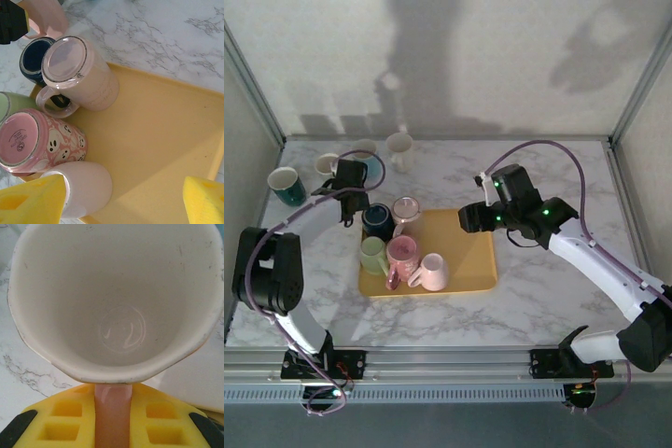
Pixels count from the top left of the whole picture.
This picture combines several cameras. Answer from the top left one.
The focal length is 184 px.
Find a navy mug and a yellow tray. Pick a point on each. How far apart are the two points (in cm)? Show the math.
Navy mug: at (34, 58), depth ≈ 32.1 cm
Yellow tray: at (170, 140), depth ≈ 29.4 cm
Gap in the image plane ≈ 27.0 cm
Depth gap = 32.1 - 29.4 = 2.7 cm
Distance = √(gap in the image plane² + depth gap²) = √(27.0² + 2.7²) = 27.1 cm
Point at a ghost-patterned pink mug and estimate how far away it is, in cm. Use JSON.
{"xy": [40, 140], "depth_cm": 22.6}
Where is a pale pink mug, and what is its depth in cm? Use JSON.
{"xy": [88, 187], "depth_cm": 23.8}
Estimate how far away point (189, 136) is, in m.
0.287
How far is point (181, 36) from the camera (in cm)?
34.3
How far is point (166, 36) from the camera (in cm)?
35.2
